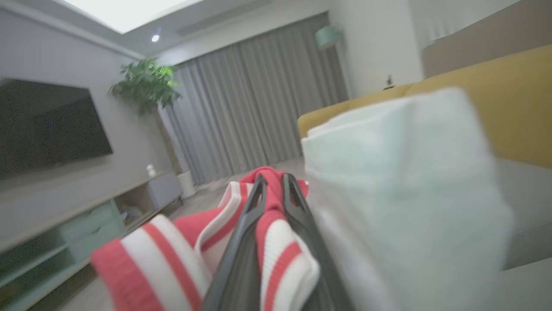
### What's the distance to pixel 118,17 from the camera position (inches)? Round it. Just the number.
93

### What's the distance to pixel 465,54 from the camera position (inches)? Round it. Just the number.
45

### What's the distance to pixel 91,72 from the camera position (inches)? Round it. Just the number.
91

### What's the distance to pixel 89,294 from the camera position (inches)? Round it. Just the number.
51

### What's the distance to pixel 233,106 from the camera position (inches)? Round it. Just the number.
141

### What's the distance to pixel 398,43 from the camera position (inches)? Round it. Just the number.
68

